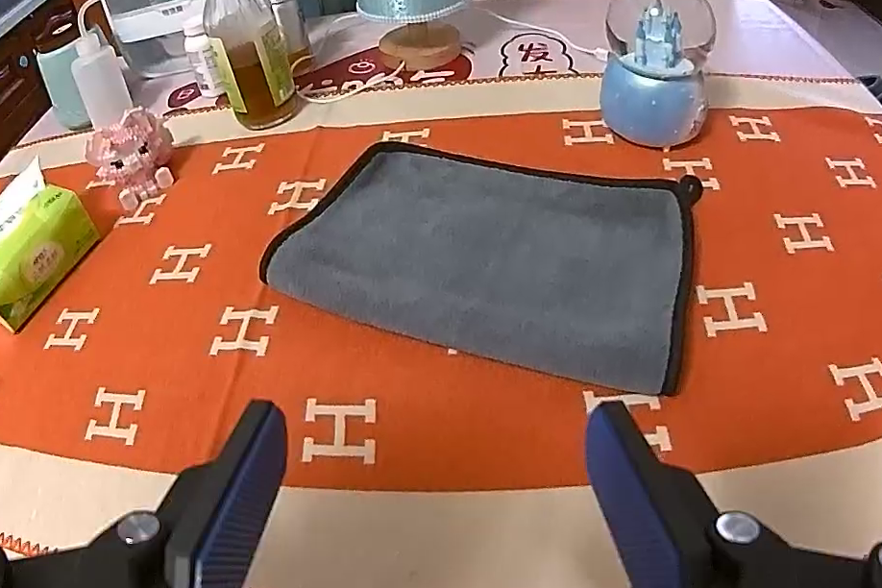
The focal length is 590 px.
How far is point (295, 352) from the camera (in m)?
0.395
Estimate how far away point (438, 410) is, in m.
0.351
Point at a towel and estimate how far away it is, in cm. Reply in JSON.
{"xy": [480, 259], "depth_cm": 42.5}
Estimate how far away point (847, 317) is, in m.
0.350
